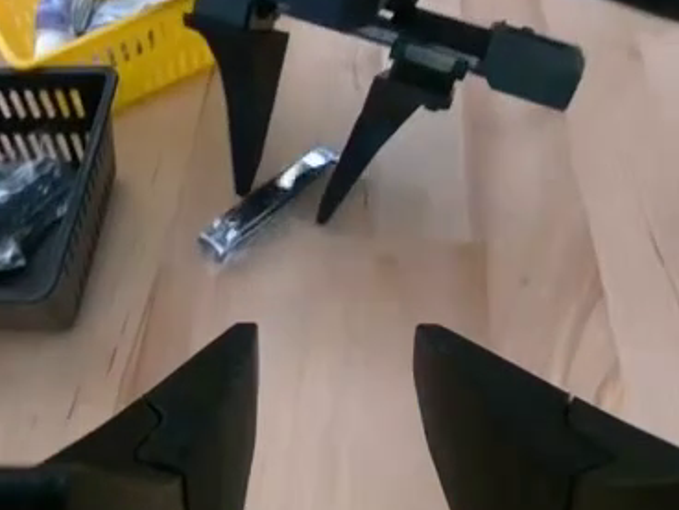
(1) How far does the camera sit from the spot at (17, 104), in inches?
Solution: Around 9.8 inches
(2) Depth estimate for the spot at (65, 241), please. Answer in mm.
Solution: Around 198 millimeters
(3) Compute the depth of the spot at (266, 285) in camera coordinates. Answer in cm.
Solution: Around 24.7 centimeters
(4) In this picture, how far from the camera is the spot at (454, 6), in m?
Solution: Around 0.350 meters
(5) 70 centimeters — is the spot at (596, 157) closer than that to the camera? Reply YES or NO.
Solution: YES
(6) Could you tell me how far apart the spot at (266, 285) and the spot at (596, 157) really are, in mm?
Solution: Around 166 millimeters
